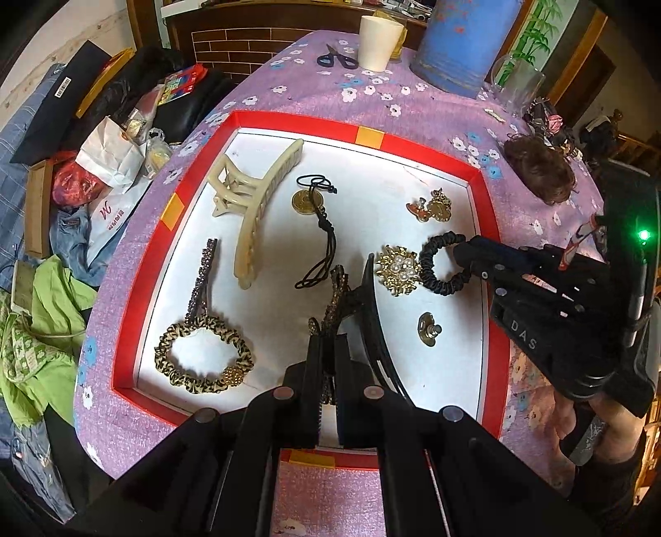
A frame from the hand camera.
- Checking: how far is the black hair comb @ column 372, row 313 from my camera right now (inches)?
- Roughly 6.3 inches.
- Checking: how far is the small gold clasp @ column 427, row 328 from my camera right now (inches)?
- Roughly 6.7 inches.
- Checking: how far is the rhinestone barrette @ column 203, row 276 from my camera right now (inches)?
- Roughly 6.3 inches.
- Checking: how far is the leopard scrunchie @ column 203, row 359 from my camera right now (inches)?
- Roughly 5.8 inches.
